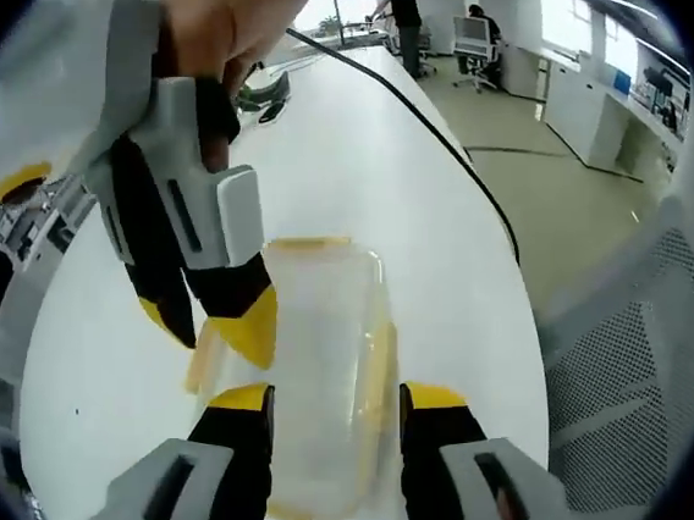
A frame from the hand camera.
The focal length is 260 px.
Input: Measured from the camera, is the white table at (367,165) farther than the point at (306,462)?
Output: Yes
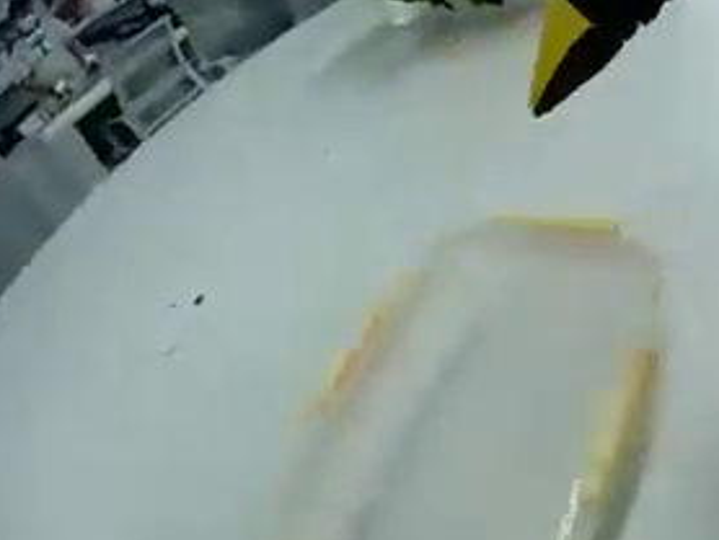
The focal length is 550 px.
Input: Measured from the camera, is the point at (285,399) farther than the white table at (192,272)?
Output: No
